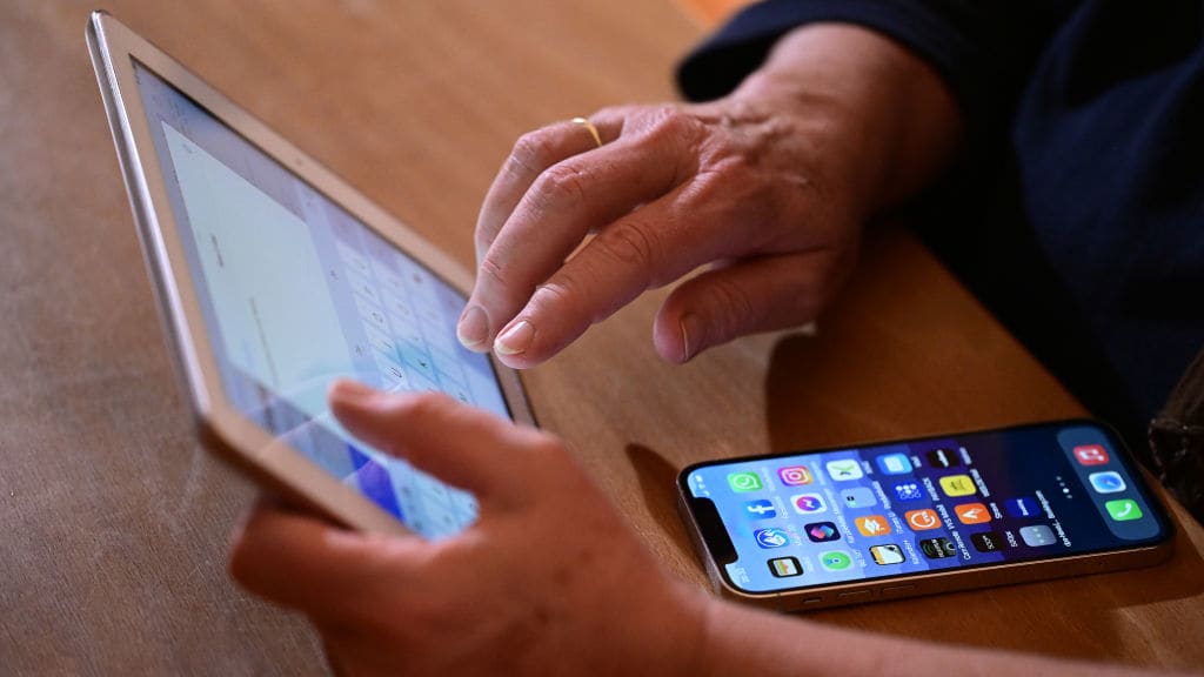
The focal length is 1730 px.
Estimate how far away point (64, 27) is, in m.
0.731
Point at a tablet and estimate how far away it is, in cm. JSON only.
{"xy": [286, 294], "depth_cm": 49.8}
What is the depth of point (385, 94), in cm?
71.9
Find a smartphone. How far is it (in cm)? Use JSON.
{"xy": [923, 515], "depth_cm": 53.4}
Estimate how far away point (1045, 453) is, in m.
0.564
